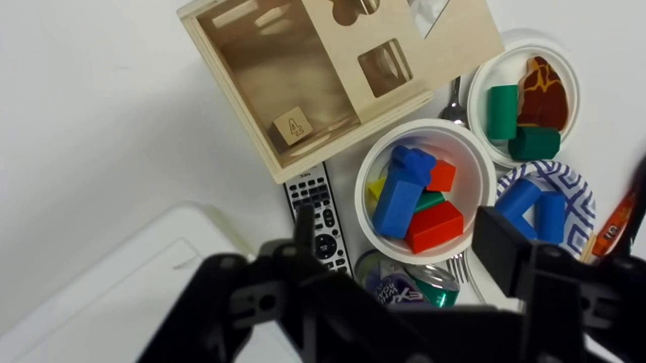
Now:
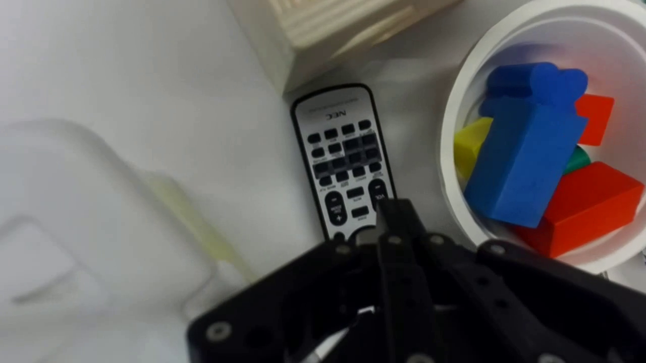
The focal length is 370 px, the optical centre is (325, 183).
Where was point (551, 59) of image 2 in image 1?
[423, 144]
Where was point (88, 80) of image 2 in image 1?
[171, 157]
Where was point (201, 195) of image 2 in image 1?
[230, 217]
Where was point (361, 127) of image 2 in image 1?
[318, 181]
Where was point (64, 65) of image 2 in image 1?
[158, 149]
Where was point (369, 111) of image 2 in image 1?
[323, 172]
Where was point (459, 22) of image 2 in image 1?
hidden
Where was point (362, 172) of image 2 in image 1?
[319, 205]
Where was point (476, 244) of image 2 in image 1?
[375, 246]
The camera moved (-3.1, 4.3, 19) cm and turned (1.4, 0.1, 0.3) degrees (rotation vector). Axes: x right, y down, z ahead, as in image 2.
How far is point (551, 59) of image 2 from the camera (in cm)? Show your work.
In image 1: (423, 144)
Lens distortion: small
Corrected for the turn = (423, 144) rotated by (-1.4, -0.1, -0.3) degrees = (422, 153)
Shift in x = 422 - 551 = -129 px
Pixels from centre = 422 - 325 = 97 px
Depth = (focal length * move right - pixels from centre * move ahead) / shift = (370 * (-3.1) - 97 * 19) / (-129) = (-1147 - 1843) / (-129) = -2990 / (-129) = 23.2 cm
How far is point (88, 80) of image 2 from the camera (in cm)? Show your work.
In image 1: (171, 157)
Lens distortion: small
Corrected for the turn = (171, 157) rotated by (-1.4, -0.1, -0.3) degrees = (170, 167)
Shift in y = 167 - 80 = 87 px
Pixels from centre = 167 - 183 = -16 px
Depth = (focal length * move down - pixels from centre * move ahead) / shift = (370 * 4.3 - (-16) * 19) / 87 = (1591 - (-304)) / 87 = 1895 / 87 = 21.8 cm
